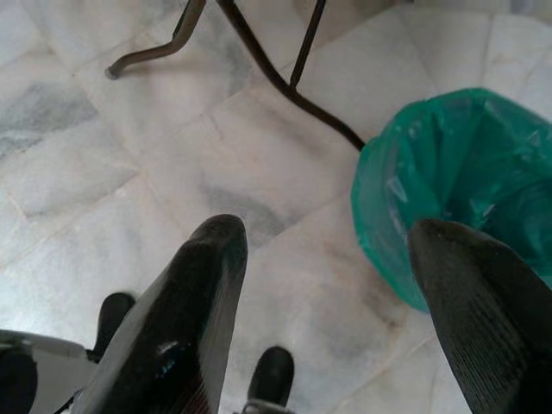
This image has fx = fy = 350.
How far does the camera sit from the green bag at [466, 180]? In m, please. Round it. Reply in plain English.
In camera coordinates, the green bag at [466, 180] has a depth of 0.55 metres.
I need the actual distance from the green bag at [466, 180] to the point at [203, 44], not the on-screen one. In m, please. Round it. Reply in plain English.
From the green bag at [466, 180] to the point at [203, 44] it is 0.64 metres.
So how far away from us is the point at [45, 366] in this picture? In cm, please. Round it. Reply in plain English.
Looking through the camera, the point at [45, 366] is about 34 centimetres away.
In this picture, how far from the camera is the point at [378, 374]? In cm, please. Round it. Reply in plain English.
The point at [378, 374] is at a depth of 64 centimetres.
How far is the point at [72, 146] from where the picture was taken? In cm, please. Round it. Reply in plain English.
Measured from the camera, the point at [72, 146] is 75 centimetres away.
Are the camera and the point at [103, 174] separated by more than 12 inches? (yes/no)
yes
